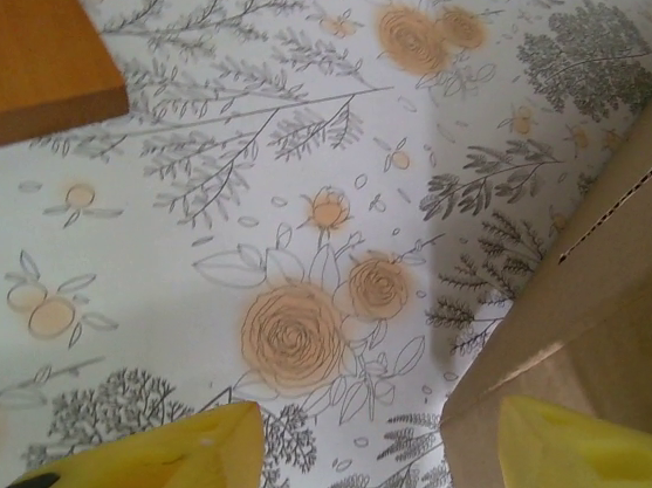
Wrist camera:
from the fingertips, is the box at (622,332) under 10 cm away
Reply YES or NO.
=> YES
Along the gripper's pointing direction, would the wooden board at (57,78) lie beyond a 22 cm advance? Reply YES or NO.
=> NO
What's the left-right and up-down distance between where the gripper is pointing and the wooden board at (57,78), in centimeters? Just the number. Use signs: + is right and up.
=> [-10.5, 5.9]
